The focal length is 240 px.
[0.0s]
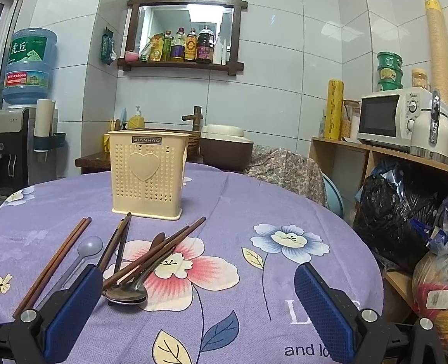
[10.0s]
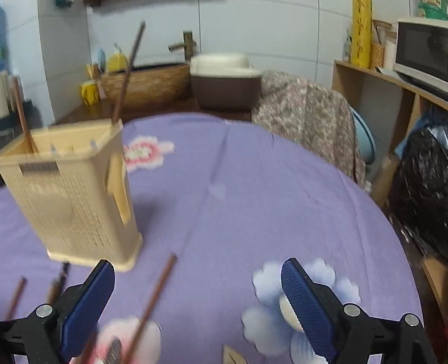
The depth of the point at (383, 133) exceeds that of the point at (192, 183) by 549 millimetres.
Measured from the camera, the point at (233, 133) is 558 millimetres away.
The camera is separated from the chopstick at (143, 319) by 198 millimetres.
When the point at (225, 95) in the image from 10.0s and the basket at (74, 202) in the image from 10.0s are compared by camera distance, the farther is the point at (225, 95) in the image from 10.0s.
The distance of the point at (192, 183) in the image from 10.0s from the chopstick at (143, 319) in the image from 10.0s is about 240 millimetres.
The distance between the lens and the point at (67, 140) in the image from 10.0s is 223 millimetres.
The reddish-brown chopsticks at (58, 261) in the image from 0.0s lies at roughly 234 millimetres from the camera.
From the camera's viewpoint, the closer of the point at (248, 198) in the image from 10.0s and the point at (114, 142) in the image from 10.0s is the point at (114, 142) in the image from 10.0s.
